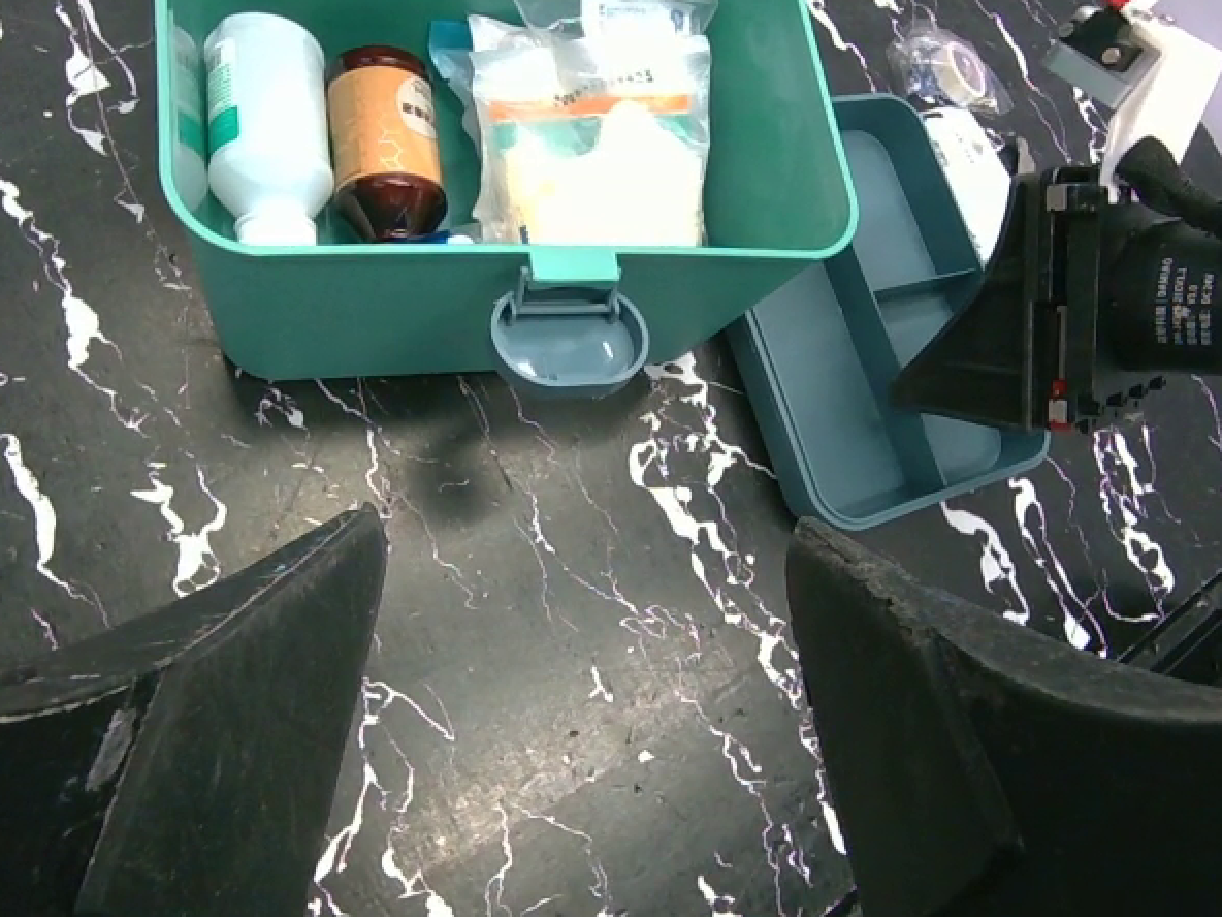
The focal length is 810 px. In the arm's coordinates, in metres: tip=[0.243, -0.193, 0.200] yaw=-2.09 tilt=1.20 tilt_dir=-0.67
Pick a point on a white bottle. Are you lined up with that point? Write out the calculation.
White bottle: pixel (256, 100)
Spot straight below the gripper: (418, 611)
Error right in the picture ~ -0.079 m
Error up in the picture ~ 0.179 m
Picture right, in the arm's axes = (cos(yaw), sin(yaw)) = (cos(-2.09), sin(-2.09)) = (-0.496, -0.868)
Picture up, in the arm's axes = (-sin(yaw), cos(yaw)) = (0.868, -0.496)
Move = error right * picture right + error up * picture up = -0.079 * (-0.496, -0.868) + 0.179 * (0.868, -0.496) = (0.195, -0.020) m
Goal = tip + move = (0.243, -0.193) + (0.195, -0.020) = (0.438, -0.213) m
Distance to move = sqrt(0.195**2 + (-0.020)**2) = 0.196 m
Lined up (within 0.02 m)? 0.196 >= 0.02, so no
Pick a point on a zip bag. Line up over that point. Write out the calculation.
Zip bag: pixel (587, 129)
Spot straight below the gripper: (418, 611)
Error right in the picture ~ 0.040 m
Error up in the picture ~ 0.176 m
Picture right, in the arm's axes = (cos(yaw), sin(yaw)) = (cos(-2.09), sin(-2.09)) = (-0.496, -0.868)
Picture up, in the arm's axes = (-sin(yaw), cos(yaw)) = (0.868, -0.496)
Move = error right * picture right + error up * picture up = 0.040 * (-0.496, -0.868) + 0.176 * (0.868, -0.496) = (0.133, -0.122) m
Goal = tip + move = (0.243, -0.193) + (0.133, -0.122) = (0.376, -0.315) m
Distance to move = sqrt(0.133**2 + (-0.122)**2) = 0.180 m
Already lined up (within 0.02 m)? 0.180 >= 0.02, so no
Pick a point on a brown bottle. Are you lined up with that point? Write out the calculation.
Brown bottle: pixel (380, 139)
Spot straight below the gripper: (418, 611)
Error right in the picture ~ -0.034 m
Error up in the picture ~ 0.174 m
Picture right, in the arm's axes = (cos(yaw), sin(yaw)) = (cos(-2.09), sin(-2.09)) = (-0.496, -0.868)
Picture up, in the arm's axes = (-sin(yaw), cos(yaw)) = (0.868, -0.496)
Move = error right * picture right + error up * picture up = -0.034 * (-0.496, -0.868) + 0.174 * (0.868, -0.496) = (0.168, -0.057) m
Goal = tip + move = (0.243, -0.193) + (0.168, -0.057) = (0.411, -0.250) m
Distance to move = sqrt(0.168**2 + (-0.057)**2) = 0.177 m
Lined up (within 0.02 m)? 0.177 >= 0.02, so no
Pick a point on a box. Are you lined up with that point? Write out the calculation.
Box: pixel (360, 312)
Spot straight below the gripper: (418, 611)
Error right in the picture ~ -0.037 m
Error up in the picture ~ 0.085 m
Picture right, in the arm's axes = (cos(yaw), sin(yaw)) = (cos(-2.09), sin(-2.09)) = (-0.496, -0.868)
Picture up, in the arm's axes = (-sin(yaw), cos(yaw)) = (0.868, -0.496)
Move = error right * picture right + error up * picture up = -0.037 * (-0.496, -0.868) + 0.085 * (0.868, -0.496) = (0.092, -0.010) m
Goal = tip + move = (0.243, -0.193) + (0.092, -0.010) = (0.335, -0.203) m
Distance to move = sqrt(0.092**2 + (-0.010)**2) = 0.093 m
Lined up (within 0.02 m)? 0.093 >= 0.02, so no
